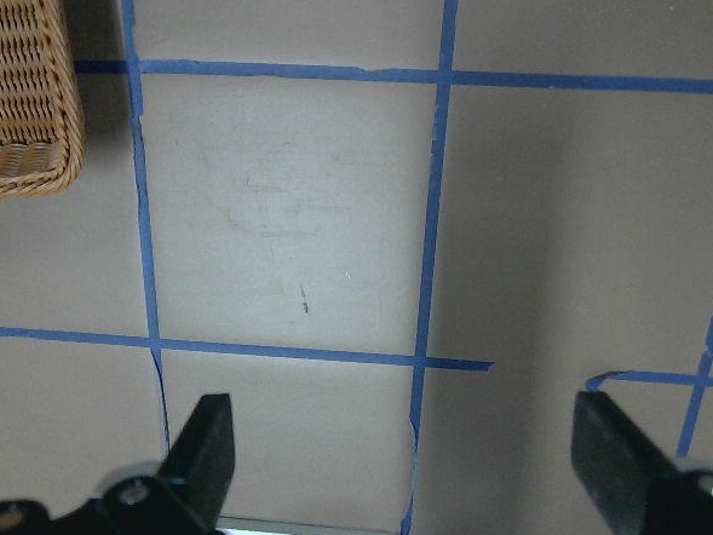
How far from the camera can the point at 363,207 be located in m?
0.46

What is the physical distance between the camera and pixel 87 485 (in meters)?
0.58

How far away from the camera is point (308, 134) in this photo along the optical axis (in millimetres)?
445

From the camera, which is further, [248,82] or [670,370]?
[670,370]

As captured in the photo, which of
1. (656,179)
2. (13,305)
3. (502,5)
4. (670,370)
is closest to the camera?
(502,5)

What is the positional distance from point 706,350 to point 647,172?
165mm

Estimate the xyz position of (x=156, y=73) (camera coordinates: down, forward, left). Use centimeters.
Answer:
(-15.1, 44.0, 15.5)

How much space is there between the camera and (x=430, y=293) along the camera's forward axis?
479 millimetres

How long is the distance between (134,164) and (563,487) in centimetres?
47.9

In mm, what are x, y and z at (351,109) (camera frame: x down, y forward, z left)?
(-122, 436, 4)

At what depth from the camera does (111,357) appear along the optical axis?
1.723 ft

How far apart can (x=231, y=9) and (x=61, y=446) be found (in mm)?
444

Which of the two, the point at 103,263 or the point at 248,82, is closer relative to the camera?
the point at 248,82

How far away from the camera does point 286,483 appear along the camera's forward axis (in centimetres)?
55.5

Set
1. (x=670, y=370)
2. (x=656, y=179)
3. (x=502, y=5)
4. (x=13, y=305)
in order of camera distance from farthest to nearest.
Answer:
(x=13, y=305)
(x=670, y=370)
(x=656, y=179)
(x=502, y=5)

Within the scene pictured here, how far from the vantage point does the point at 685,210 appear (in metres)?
0.44

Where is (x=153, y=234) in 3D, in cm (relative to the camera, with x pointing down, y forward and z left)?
(-2.8, 48.3, 17.3)

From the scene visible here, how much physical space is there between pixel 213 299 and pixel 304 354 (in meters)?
0.09

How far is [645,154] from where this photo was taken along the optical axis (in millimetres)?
428

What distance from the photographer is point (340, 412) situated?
0.52 m

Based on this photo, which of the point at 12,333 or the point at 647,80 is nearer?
the point at 647,80

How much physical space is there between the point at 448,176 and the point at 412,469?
0.916 ft

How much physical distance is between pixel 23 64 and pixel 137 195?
12.6 cm
